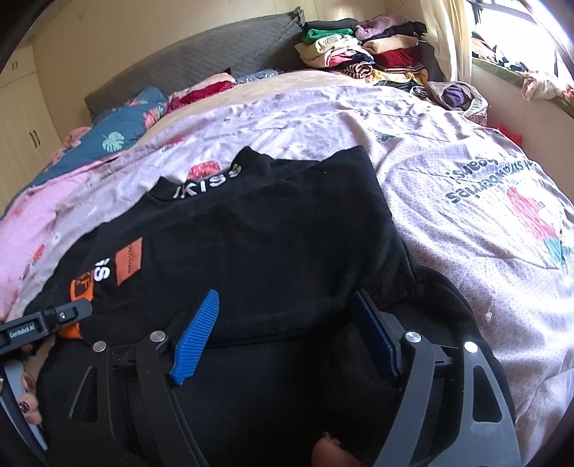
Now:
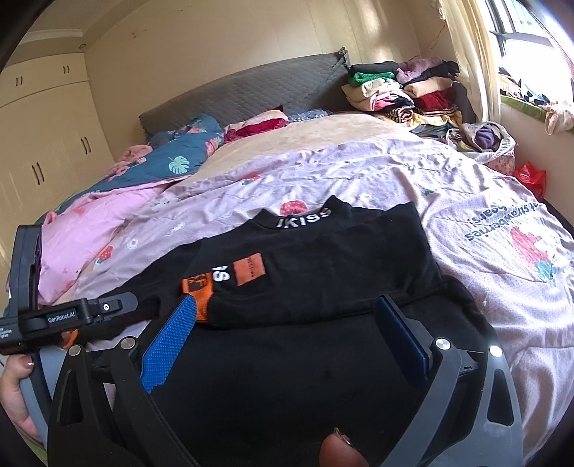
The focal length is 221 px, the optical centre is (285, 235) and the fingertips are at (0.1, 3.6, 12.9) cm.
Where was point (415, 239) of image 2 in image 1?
[366, 200]
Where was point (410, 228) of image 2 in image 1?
[358, 182]
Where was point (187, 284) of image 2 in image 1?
[74, 287]
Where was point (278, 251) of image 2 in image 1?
[160, 233]
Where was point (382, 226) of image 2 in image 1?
[312, 182]
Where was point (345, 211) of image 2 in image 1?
[261, 166]
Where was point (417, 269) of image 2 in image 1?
[368, 255]
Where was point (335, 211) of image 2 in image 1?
[246, 168]
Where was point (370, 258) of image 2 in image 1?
[287, 236]
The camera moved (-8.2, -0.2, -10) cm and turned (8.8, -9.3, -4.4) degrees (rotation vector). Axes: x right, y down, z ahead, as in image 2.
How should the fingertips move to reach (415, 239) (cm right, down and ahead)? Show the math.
Match in image 1: (366, 200)
Lens distortion: too large to triangulate
Depth by eye ≈ 25.2 cm
Right of the camera ≈ 17.1 cm
Down from the camera ≈ 0.5 cm
From the fingertips = (right, down, depth) - fingertips = (17.1, 0.5, 25.2) - (0.1, 3.6, 12.9) = (17.0, -3.1, 12.3) cm
Would closing now pinch that exact spot? no
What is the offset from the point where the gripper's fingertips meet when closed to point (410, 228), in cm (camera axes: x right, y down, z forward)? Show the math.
Match in image 1: (358, 182)
Lens distortion: too large to triangulate
Depth by eye ≈ 27.0 cm
Right of the camera ≈ 17.4 cm
Down from the camera ≈ -1.0 cm
From the fingertips = (right, down, depth) - fingertips = (17.4, -1.0, 27.0) - (0.1, 3.6, 12.9) = (17.3, -4.6, 14.1) cm
Would closing now pinch that exact spot? no
